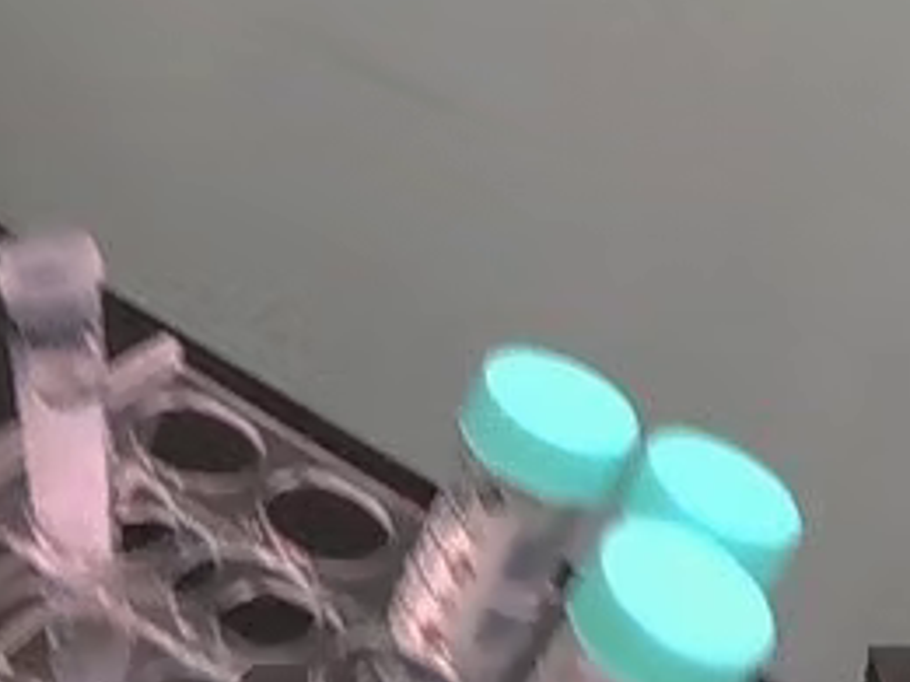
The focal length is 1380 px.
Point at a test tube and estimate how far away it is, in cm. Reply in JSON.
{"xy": [61, 386], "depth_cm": 25.2}
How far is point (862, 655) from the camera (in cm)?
82.8
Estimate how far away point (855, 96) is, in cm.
72.5
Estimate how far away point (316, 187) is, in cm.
84.9
